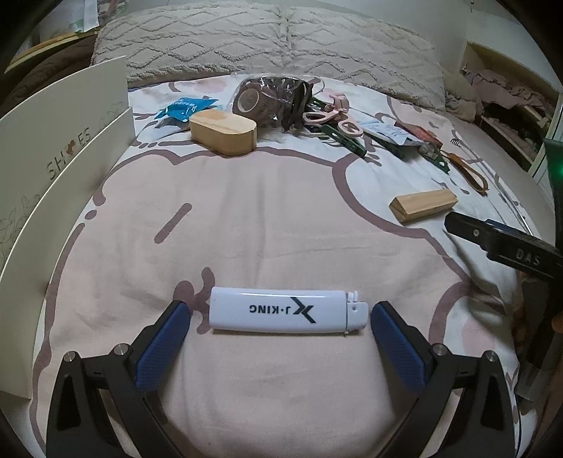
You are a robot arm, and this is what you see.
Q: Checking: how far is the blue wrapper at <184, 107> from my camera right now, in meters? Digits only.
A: 0.210
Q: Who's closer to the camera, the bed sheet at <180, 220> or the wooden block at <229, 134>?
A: bed sheet
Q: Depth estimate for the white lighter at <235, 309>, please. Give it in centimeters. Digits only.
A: 9.4
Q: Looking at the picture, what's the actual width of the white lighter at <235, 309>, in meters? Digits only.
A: 0.020
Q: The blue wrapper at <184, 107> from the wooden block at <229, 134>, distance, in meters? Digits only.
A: 0.109
